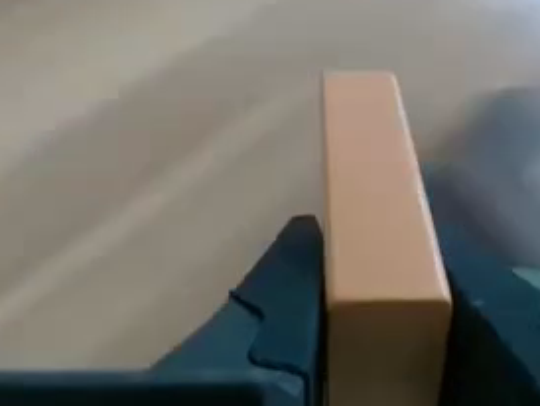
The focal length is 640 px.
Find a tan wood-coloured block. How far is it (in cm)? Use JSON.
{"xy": [389, 298], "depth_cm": 8.1}
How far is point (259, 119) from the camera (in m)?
0.373
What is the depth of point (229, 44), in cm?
38.5
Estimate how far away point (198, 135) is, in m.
0.354
